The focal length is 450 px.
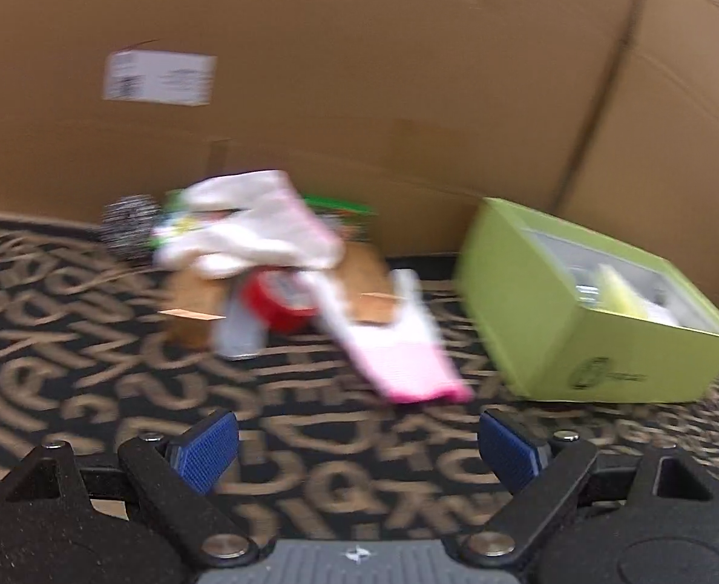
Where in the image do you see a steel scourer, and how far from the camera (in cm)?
(130,225), 29.7 cm

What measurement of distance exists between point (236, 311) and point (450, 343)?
0.165 meters

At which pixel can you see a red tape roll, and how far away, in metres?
[278, 301], 0.276 metres

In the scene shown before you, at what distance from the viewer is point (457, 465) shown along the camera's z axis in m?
0.233

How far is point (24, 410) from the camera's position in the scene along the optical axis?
0.558 ft

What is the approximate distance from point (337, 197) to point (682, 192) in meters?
0.426

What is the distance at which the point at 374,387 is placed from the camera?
0.272m

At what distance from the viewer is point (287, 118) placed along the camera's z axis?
337 millimetres

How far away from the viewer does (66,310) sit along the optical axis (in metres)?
0.240

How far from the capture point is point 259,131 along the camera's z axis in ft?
1.104

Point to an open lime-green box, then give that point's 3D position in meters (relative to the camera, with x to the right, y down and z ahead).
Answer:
(598,312), at (0.152, 0.012, 0.258)

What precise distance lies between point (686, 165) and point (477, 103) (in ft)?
0.976

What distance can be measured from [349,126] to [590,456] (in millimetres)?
322

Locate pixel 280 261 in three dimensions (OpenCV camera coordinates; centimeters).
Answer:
(-5.4, -2.1, 30.6)

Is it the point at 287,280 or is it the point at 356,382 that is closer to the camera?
the point at 356,382

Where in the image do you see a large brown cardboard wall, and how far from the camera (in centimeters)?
(363,46), 31.6 centimeters

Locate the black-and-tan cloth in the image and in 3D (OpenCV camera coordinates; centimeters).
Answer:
[0, 319], at (-21.9, 1.5, 21.0)

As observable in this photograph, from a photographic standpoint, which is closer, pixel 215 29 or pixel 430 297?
pixel 215 29

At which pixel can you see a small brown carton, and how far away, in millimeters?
(194, 307), 248 millimeters

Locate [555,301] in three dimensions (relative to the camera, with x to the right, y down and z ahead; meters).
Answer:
(0.130, 0.006, 0.280)

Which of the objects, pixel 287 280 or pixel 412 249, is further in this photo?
pixel 412 249

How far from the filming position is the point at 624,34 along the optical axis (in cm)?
33.8

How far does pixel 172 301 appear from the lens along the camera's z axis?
0.246 m
